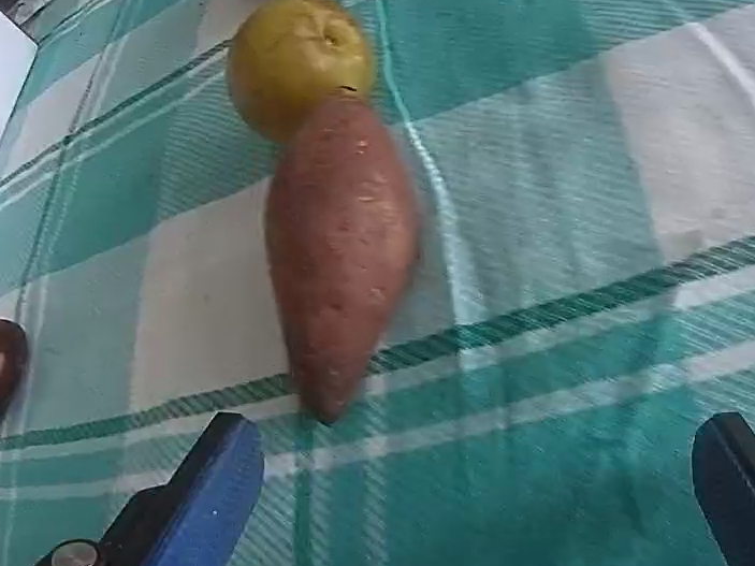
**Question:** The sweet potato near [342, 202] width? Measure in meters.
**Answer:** 0.037

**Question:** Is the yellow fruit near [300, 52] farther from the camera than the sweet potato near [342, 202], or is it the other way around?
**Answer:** yellow fruit

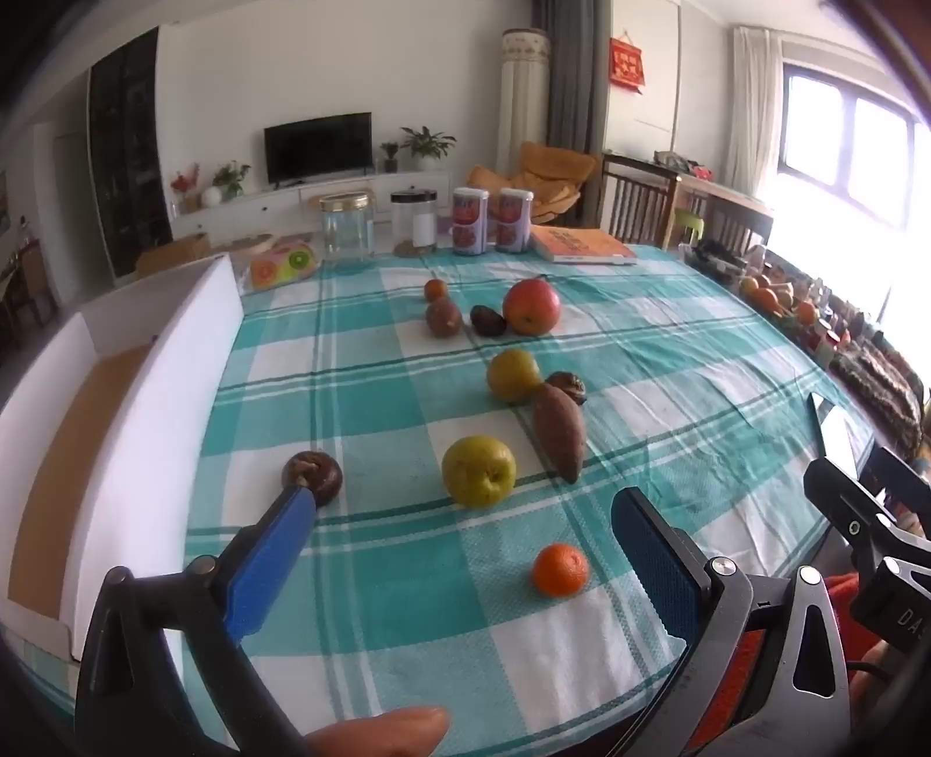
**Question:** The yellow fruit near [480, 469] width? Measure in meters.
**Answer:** 0.048

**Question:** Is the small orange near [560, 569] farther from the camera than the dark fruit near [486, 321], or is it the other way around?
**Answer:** dark fruit

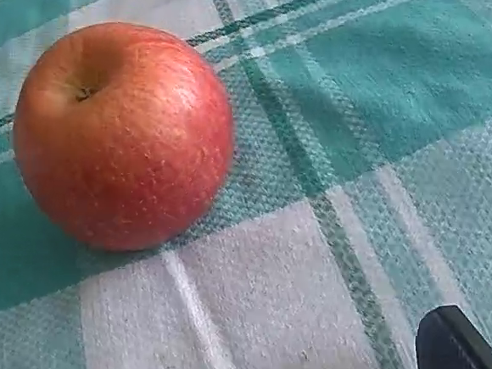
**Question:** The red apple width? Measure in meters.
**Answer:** 0.061

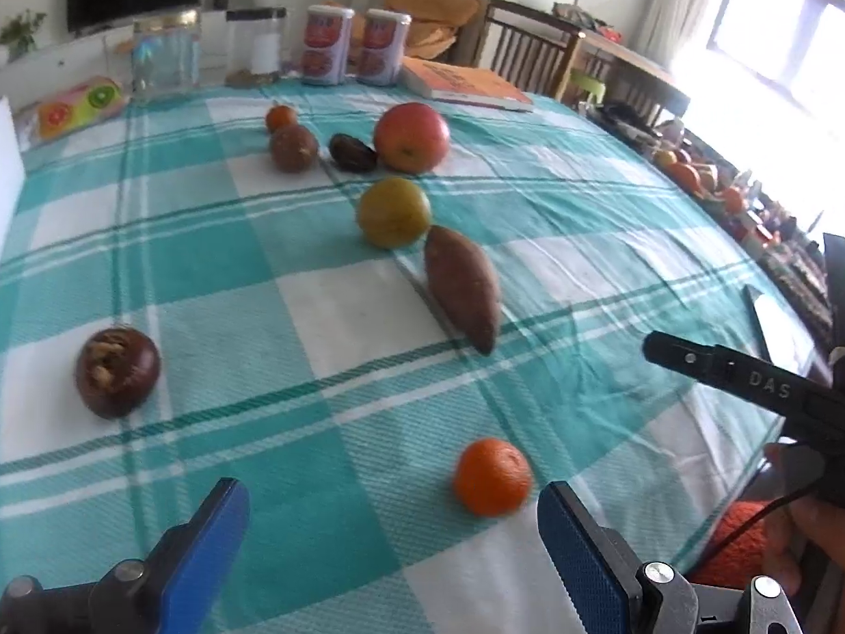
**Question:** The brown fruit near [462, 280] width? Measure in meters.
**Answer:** 0.038

